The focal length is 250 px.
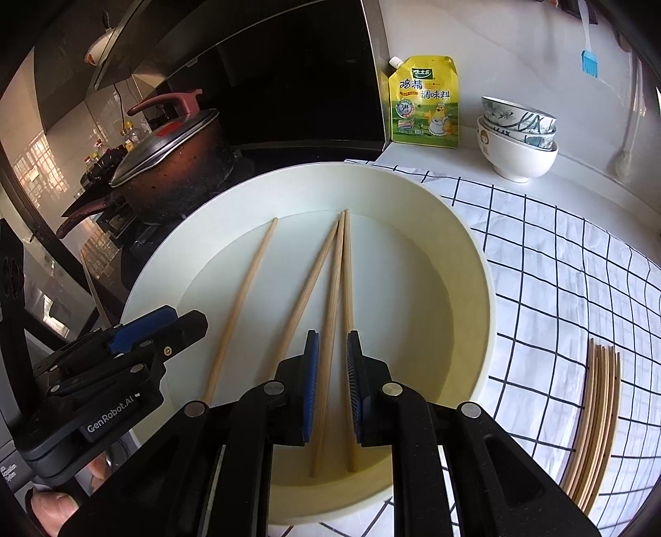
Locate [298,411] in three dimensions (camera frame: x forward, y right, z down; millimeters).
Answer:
(71, -10, 40)

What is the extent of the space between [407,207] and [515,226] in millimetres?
151

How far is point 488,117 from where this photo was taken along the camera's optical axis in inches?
9.72

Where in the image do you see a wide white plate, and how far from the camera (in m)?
[471,264], 0.144 m

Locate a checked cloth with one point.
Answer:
(557, 269)

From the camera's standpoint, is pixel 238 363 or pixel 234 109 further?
pixel 234 109

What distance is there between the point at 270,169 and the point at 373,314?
374 mm

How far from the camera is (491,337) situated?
106 millimetres

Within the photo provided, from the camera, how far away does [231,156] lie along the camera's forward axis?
325 mm

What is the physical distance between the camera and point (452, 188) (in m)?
0.284

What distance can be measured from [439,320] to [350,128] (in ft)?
1.268

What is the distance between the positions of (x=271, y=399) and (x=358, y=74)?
443 mm

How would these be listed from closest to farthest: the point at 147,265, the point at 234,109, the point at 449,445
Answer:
1. the point at 449,445
2. the point at 147,265
3. the point at 234,109

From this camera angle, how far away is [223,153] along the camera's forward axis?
11.84 inches

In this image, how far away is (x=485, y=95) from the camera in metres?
0.283

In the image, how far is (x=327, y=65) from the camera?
1.016 ft

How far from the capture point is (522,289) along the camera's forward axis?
19.6 centimetres

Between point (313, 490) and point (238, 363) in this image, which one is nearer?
point (313, 490)

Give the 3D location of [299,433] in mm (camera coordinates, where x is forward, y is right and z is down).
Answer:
(65, -10, 45)
